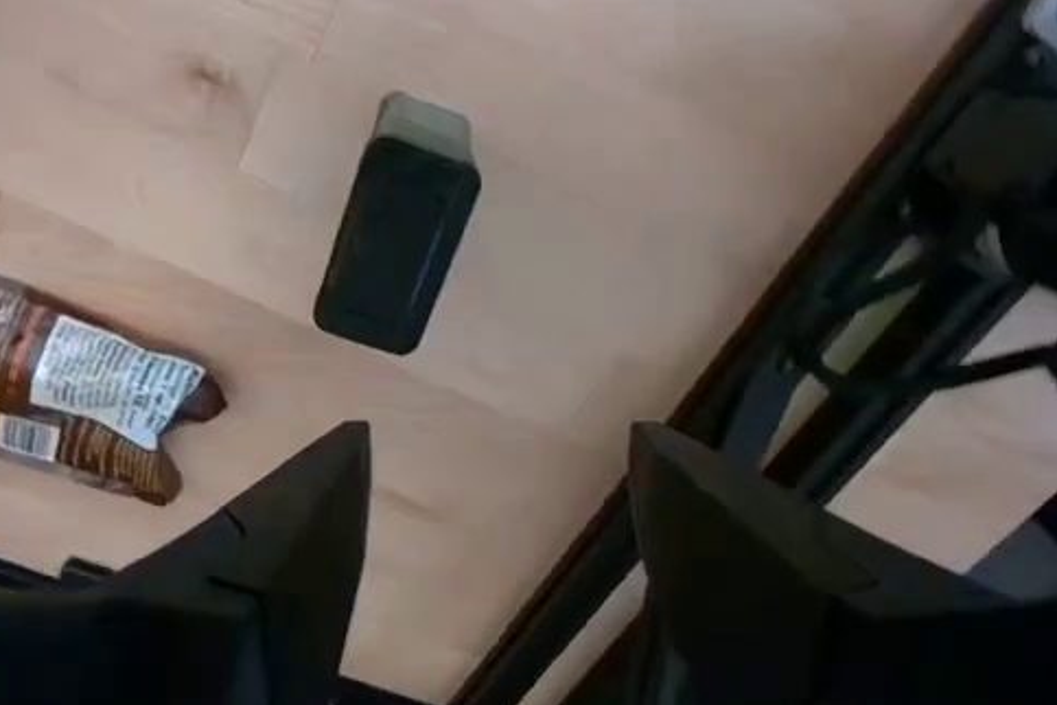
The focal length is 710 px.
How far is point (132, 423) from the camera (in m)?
0.287
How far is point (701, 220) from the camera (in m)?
0.267
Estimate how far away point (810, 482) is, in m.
0.296
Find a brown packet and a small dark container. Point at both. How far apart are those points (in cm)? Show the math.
Brown packet: at (60, 397), depth ≈ 28.4 cm
Small dark container: at (397, 224), depth ≈ 18.5 cm
Offset across the image ≈ 15.1 cm
Depth offset = 28.4 - 18.5 = 9.9 cm
Total distance = √(offset across the image² + depth offset²) = √(15.1² + 9.9²) = 18.1 cm
